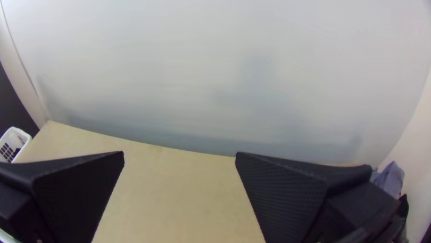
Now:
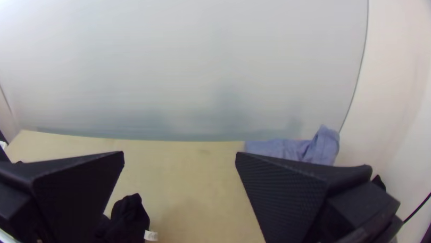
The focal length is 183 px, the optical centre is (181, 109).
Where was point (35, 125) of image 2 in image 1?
[65, 114]
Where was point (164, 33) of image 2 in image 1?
[236, 21]
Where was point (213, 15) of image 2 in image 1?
[300, 6]
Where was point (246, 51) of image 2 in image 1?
[330, 57]
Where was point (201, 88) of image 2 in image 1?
[273, 94]
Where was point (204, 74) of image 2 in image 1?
[279, 78]
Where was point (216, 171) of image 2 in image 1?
hidden
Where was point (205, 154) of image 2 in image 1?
hidden
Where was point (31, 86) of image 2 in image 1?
[59, 73]
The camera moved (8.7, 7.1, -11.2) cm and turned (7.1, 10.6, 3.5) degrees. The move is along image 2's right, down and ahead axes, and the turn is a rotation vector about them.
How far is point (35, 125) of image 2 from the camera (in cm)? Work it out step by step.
In image 1: (65, 114)
Lens distortion: too large to triangulate
Depth ≈ 82.3 cm
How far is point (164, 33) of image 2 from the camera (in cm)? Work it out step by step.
In image 1: (236, 21)
Lens distortion: too large to triangulate
Depth ≈ 48.9 cm
